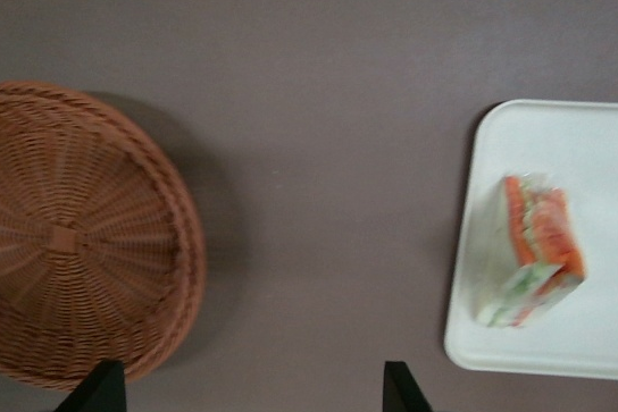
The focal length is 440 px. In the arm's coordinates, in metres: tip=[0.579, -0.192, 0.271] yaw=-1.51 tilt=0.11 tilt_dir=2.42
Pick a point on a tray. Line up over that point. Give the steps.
Tray: at (591, 145)
Going straight down, the gripper lands at: (297, 212)
Offset right in the image ≈ 0.262 m
Offset up in the image ≈ 0.061 m
Image right, in the arm's axes = (cos(yaw), sin(yaw)) = (cos(-1.51), sin(-1.51)) = (0.061, -0.998)
Image up, in the arm's axes = (-sin(yaw), cos(yaw)) = (0.998, 0.061)
Move = offset right × image right + offset up × image up = 0.262 × (0.061, -0.998) + 0.061 × (0.998, 0.061) = (0.077, -0.258) m
Goal = tip + move = (0.579, -0.192) + (0.077, -0.258) = (0.656, -0.450) m
Length of the move = √(0.077² + (-0.258)²) = 0.269 m
Already lined up (within 0.02 m)? 0.269 ≥ 0.02, so no
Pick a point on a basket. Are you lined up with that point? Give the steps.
Basket: at (66, 262)
Going straight down, the gripper lands at: (297, 212)
Offset right in the image ≈ -0.233 m
Offset up in the image ≈ -0.049 m
Image right, in the arm's axes = (cos(yaw), sin(yaw)) = (cos(-1.51), sin(-1.51)) = (0.061, -0.998)
Image up, in the arm's axes = (-sin(yaw), cos(yaw)) = (0.998, 0.061)
Move = offset right × image right + offset up × image up = -0.233 × (0.061, -0.998) + (-0.049) × (0.998, 0.061) = (-0.063, 0.230) m
Goal = tip + move = (0.579, -0.192) + (-0.063, 0.230) = (0.516, 0.038) m
Length of the move = √((-0.063)² + 0.230²) = 0.238 m
Lined up (within 0.02 m)? 0.238 ≥ 0.02, so no
